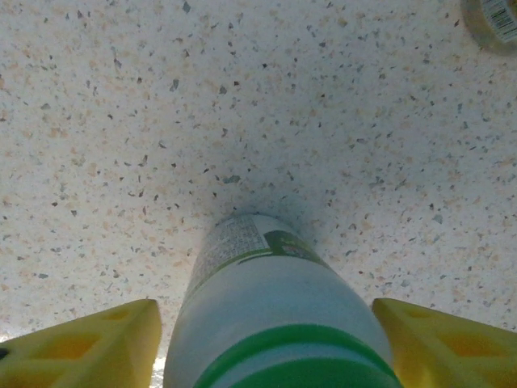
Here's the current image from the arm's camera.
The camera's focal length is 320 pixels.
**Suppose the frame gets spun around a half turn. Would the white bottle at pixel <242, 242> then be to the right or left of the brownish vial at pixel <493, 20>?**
right

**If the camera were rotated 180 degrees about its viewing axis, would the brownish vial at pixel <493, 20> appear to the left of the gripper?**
yes

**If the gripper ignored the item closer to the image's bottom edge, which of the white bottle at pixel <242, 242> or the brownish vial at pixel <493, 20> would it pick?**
the brownish vial

